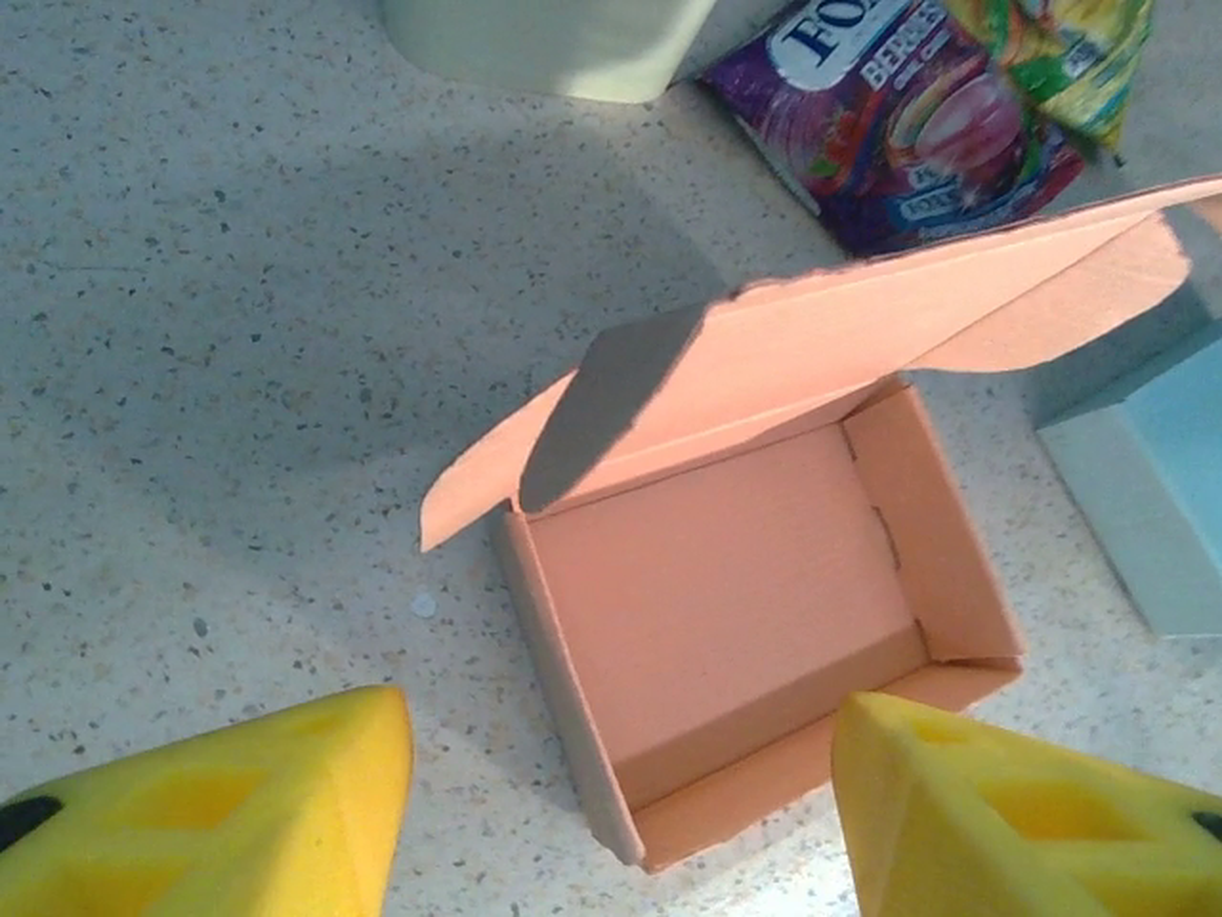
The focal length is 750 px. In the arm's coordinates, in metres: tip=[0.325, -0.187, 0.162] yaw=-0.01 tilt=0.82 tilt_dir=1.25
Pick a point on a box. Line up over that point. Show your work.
Box: at (1135, 453)
Spot straight below the gripper: (471, 702)
Offset right in the picture ≈ 0.251 m
Offset up in the picture ≈ 0.094 m
Picture right, in the arm's axes = (cos(yaw), sin(yaw)) = (cos(-0.01), sin(-0.01)) = (1.000, -0.010)
Picture up, in the arm's axes = (-sin(yaw), cos(yaw)) = (0.010, 1.000)
Move = offset right × picture right + offset up × picture up = 0.251 × (1.000, -0.010) + 0.094 × (0.010, 1.000) = (0.252, 0.091) m
Target = tip + move = (0.325, -0.187) + (0.252, 0.091) = (0.577, -0.096) m
Length of the move = √(0.252² + 0.091²) = 0.268 m
Already lined up (within 0.02 m)? 0.268 ≥ 0.02, so no
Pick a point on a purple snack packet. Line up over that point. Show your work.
Purple snack packet: at (884, 115)
Spot straight below the gripper: (471, 702)
Offset right in the picture ≈ 0.151 m
Offset up in the picture ≈ 0.231 m
Picture right, in the arm's axes = (cos(yaw), sin(yaw)) = (cos(-0.01), sin(-0.01)) = (1.000, -0.010)
Picture up, in the arm's axes = (-sin(yaw), cos(yaw)) = (0.010, 1.000)
Move = offset right × picture right + offset up × picture up = 0.151 × (1.000, -0.010) + 0.231 × (0.010, 1.000) = (0.153, 0.229) m
Target = tip + move = (0.325, -0.187) + (0.153, 0.229) = (0.478, 0.042) m
Length of the move = √(0.153² + 0.229²) = 0.275 m
Already lined up (within 0.02 m)? 0.275 ≥ 0.02, so no
